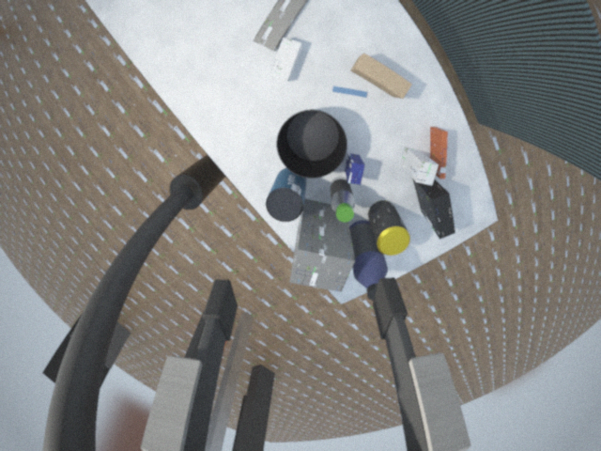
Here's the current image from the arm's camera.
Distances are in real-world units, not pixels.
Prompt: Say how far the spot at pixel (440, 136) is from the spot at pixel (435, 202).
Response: 12.8 cm

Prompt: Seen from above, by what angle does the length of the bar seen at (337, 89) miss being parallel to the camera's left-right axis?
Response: 6 degrees

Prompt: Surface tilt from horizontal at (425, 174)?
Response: 0 degrees

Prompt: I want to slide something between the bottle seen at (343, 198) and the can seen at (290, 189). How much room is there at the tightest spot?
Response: 4.9 cm

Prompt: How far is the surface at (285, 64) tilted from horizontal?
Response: 0 degrees

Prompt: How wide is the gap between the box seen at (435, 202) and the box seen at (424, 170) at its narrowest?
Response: 1.9 cm

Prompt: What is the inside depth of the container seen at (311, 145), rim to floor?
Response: 8.2 cm

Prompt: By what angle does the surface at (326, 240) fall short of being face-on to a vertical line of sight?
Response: 90 degrees

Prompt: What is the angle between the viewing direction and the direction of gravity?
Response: 31 degrees

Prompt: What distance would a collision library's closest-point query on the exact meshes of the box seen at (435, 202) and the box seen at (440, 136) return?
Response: 0.8 cm

